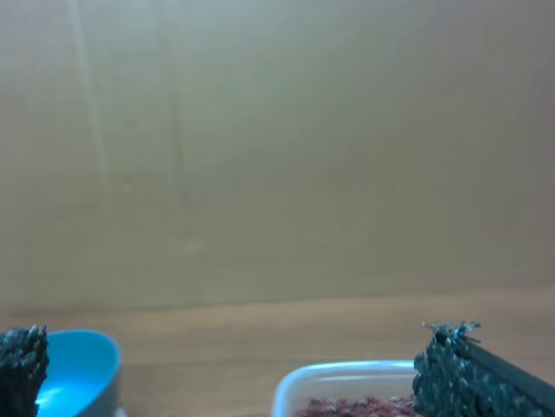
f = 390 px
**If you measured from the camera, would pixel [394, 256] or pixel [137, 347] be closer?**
pixel [137, 347]

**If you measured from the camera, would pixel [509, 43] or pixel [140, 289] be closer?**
pixel [509, 43]

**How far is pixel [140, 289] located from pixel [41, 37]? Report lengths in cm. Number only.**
44.7

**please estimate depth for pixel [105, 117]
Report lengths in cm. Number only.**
60.9

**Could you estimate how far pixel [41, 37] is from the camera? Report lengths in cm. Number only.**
58.3

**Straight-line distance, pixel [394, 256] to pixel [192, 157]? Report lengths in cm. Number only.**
36.1

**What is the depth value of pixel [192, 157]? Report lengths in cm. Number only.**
62.1

